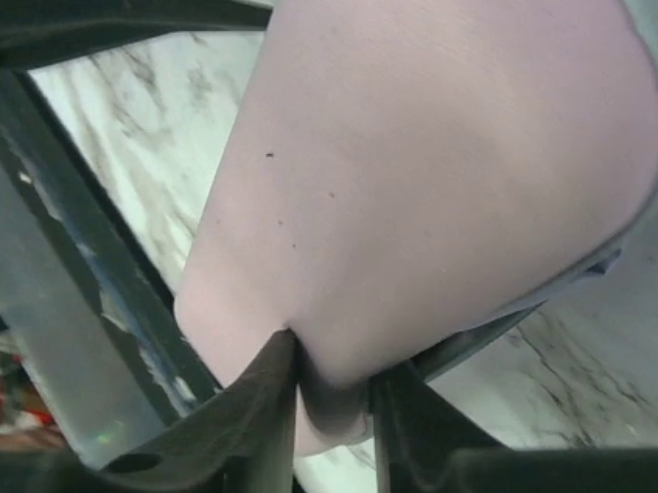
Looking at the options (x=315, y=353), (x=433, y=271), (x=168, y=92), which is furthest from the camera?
(x=168, y=92)

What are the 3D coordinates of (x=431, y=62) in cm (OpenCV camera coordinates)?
(1.4, -2.5, 8.2)

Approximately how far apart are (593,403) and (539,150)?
0.107 metres

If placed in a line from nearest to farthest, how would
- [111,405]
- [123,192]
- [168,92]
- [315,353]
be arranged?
[315,353] < [168,92] < [123,192] < [111,405]

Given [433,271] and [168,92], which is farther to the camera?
[168,92]

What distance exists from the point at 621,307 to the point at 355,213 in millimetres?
77

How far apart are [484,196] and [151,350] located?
1.211 ft

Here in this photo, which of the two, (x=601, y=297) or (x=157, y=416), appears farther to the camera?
(x=157, y=416)

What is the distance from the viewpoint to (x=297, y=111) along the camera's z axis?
4.19 inches

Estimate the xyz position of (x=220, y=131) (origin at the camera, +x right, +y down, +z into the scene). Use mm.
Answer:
(-43, -45, 246)

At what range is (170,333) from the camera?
384 mm

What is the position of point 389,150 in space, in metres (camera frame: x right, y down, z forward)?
(0.009, -0.015, 0.093)

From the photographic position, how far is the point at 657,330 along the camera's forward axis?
0.135m

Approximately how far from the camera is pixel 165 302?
37.4 centimetres

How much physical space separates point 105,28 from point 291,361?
0.251 feet

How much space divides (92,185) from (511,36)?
1.215 ft

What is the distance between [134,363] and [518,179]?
1.380 ft

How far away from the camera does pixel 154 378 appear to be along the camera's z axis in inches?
16.74

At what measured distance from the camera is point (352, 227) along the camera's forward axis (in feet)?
0.345

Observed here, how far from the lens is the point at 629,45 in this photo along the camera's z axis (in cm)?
6.7

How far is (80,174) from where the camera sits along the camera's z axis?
405 millimetres

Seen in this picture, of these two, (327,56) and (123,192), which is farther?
(123,192)

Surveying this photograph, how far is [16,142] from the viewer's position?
466 mm
